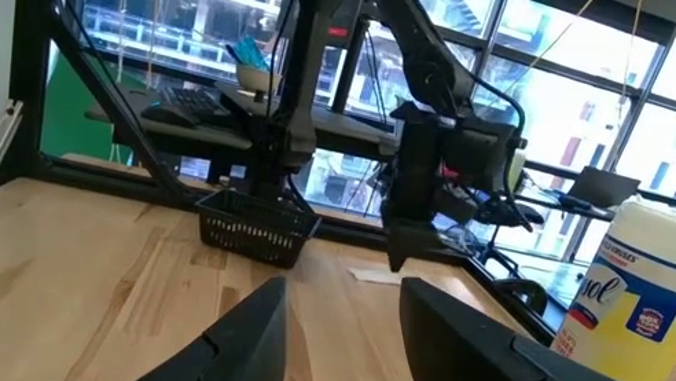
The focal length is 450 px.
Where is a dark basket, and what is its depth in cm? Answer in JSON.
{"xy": [249, 226], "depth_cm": 57.2}
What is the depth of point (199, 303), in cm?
45.0
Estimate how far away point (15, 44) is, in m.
0.609
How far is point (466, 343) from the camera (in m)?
0.071
